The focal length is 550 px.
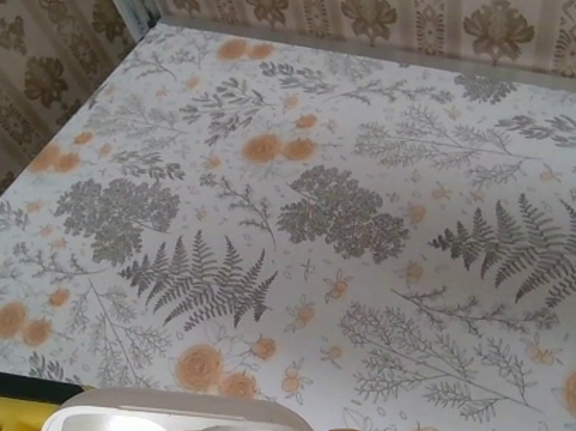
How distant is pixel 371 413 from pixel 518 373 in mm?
107

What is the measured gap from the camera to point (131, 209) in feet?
1.875

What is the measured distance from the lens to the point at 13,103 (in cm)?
69.8

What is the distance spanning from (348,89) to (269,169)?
0.419 ft

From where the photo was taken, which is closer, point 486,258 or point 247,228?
point 486,258

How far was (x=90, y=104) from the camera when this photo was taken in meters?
0.697

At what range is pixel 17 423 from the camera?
12.4 cm

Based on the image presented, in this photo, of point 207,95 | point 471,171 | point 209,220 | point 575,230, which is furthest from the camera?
point 207,95

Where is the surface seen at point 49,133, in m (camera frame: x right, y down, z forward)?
(-0.332, -0.115, 0.756)

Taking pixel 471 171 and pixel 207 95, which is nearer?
pixel 471 171

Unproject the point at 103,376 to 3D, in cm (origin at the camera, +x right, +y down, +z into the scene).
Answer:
(-16.0, 13.9, 46.1)

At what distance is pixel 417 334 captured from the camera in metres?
0.420

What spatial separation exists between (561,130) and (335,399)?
31.1 centimetres

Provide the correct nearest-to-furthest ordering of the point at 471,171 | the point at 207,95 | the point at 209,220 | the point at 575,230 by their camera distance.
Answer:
the point at 575,230
the point at 471,171
the point at 209,220
the point at 207,95

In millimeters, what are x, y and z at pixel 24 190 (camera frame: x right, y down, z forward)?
(-310, -29, 632)

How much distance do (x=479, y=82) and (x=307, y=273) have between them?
264mm

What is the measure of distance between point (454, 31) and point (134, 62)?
400 mm

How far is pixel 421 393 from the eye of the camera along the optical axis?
393mm

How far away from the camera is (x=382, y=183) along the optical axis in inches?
20.18

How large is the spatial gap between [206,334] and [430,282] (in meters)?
0.190

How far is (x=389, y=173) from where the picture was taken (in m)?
0.518

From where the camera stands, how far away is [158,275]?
20.14 inches

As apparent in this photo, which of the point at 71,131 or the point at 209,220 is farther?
the point at 71,131
